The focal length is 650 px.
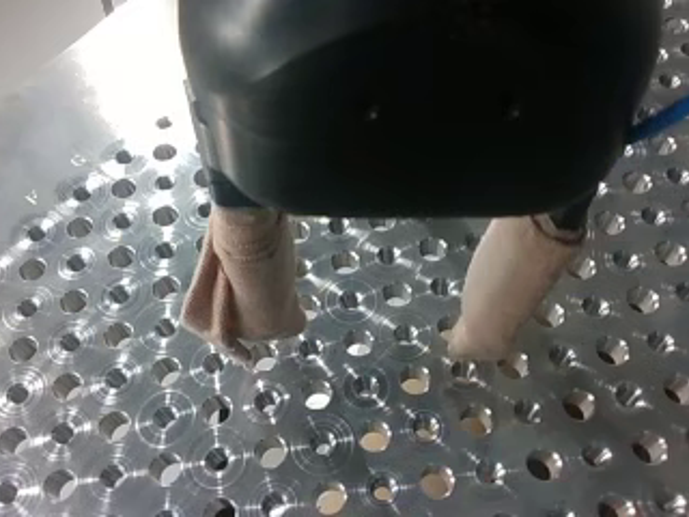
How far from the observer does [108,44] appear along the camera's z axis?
0.27 metres

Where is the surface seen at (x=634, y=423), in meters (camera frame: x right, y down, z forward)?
(0.078, 0.044, 0.175)

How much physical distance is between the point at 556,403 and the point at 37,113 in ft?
0.69

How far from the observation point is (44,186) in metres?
0.23

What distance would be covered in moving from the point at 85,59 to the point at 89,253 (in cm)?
9.4

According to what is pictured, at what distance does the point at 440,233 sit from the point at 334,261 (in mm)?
35

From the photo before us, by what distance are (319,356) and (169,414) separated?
0.04 metres

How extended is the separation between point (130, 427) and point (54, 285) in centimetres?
5.7

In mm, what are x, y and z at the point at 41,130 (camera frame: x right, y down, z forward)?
(-112, -47, 244)

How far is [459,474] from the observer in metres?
0.17

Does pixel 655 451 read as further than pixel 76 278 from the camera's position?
No

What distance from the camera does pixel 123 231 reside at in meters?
0.22

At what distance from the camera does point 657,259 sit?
0.662ft

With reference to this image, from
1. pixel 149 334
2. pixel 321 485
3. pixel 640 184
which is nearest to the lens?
pixel 321 485

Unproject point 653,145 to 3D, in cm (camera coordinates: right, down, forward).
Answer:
(10.6, -3.9, 22.7)

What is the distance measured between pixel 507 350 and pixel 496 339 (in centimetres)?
1.3

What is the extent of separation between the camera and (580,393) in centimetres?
18.1

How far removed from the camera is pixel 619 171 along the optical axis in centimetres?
22.1

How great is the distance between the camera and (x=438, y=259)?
0.21m

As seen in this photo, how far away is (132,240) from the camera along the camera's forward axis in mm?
216

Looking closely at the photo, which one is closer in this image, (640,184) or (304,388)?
(304,388)

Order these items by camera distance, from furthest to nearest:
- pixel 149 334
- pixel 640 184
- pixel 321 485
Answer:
pixel 640 184, pixel 149 334, pixel 321 485
